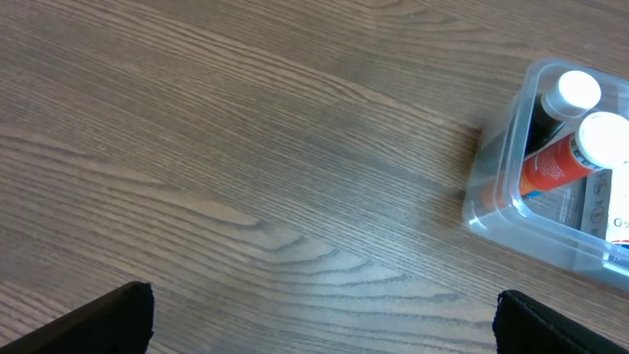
When pixel 624,136 and pixel 229,94 are compared by camera distance, the farther is pixel 229,94.
The front-to-back separation from pixel 423,194 back to pixel 527,43 is 57 mm.
From the viewpoint of this photo, pixel 425,254 is 312 mm away.
By my estimate, pixel 406,165 is 336 mm from the camera.
The image puts pixel 367,83 at a depth of 360 mm.
